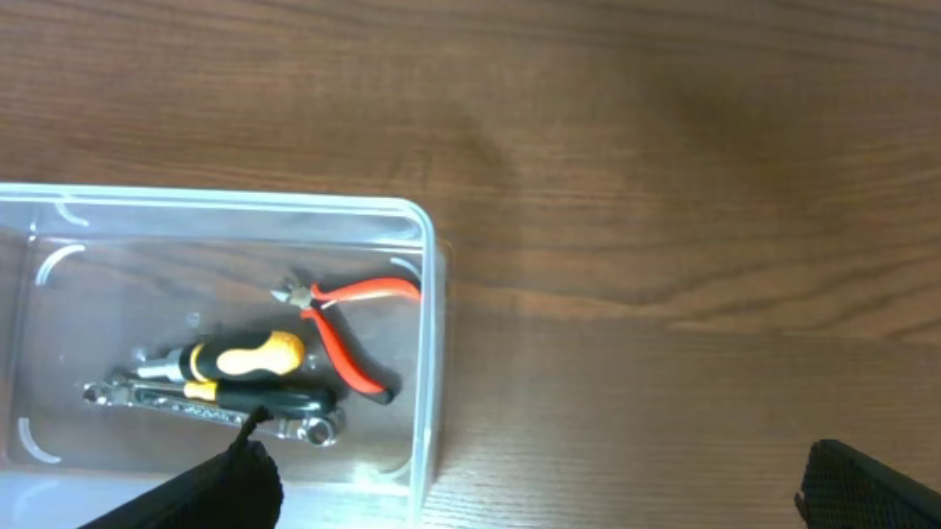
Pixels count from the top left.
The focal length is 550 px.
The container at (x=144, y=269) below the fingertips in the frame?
no

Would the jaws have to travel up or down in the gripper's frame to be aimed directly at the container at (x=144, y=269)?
down

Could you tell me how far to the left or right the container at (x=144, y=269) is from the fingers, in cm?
27.2 cm to the left

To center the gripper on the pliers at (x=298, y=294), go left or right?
left

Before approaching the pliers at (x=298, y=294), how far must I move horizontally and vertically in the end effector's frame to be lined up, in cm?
16.2 cm to the left / 8.8 cm down

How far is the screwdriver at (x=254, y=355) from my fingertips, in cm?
about 30.3 cm

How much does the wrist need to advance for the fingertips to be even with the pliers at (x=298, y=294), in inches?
about 10.2 in

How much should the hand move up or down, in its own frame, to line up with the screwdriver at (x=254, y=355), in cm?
11.1 cm down

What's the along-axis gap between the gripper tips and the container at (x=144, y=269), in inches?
about 10.7 in

